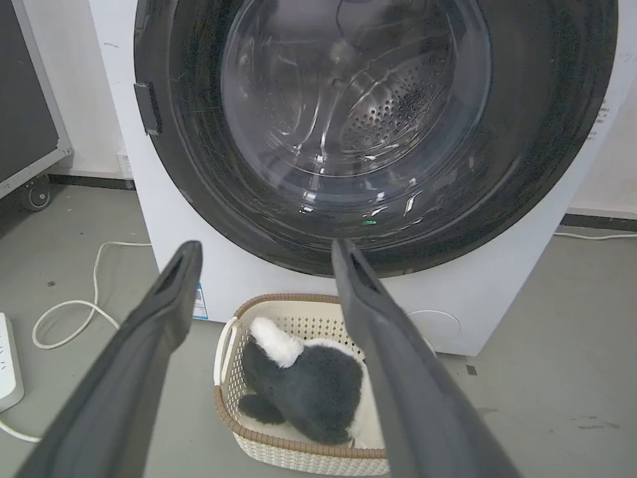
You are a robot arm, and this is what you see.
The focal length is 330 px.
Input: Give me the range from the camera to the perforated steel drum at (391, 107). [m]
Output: Around 0.421m.
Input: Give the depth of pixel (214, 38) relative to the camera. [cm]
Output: Roughly 35.0cm.
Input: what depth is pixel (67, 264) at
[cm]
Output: 79.7cm, roughly.
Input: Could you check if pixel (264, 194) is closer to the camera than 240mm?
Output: No
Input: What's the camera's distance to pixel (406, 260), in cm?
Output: Pixel (406, 260) sits about 45.0cm away.
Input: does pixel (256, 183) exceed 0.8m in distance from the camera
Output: No
